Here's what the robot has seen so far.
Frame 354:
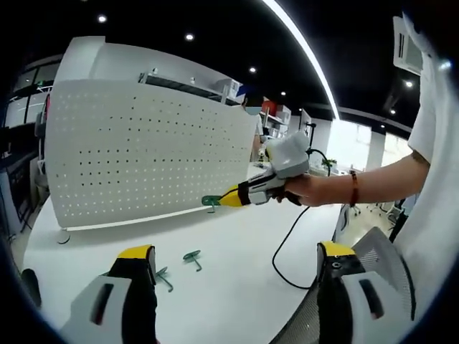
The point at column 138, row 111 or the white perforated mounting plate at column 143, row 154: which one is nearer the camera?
The point at column 138, row 111.
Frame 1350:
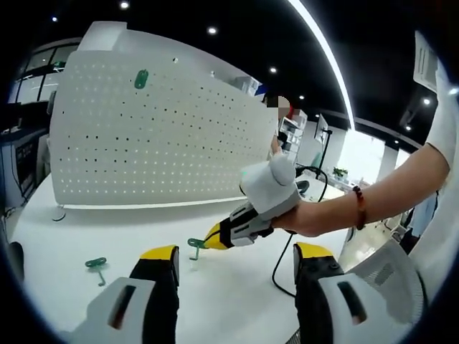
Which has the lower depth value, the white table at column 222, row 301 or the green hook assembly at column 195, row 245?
The white table.
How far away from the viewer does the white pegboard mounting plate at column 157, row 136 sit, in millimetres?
315 millimeters.
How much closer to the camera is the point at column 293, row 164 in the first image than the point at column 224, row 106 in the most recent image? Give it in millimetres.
160 millimeters.
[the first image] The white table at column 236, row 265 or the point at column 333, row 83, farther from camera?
The point at column 333, row 83.
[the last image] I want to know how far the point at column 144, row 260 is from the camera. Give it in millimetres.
74 millimeters.
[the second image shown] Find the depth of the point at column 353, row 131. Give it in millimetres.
4047 millimeters.
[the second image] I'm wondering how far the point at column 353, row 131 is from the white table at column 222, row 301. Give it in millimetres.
6108 millimeters.
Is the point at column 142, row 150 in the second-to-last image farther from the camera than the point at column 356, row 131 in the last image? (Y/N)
N.
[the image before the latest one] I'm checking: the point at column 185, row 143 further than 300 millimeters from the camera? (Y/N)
Y.
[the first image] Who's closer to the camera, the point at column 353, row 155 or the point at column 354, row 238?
The point at column 354, row 238.
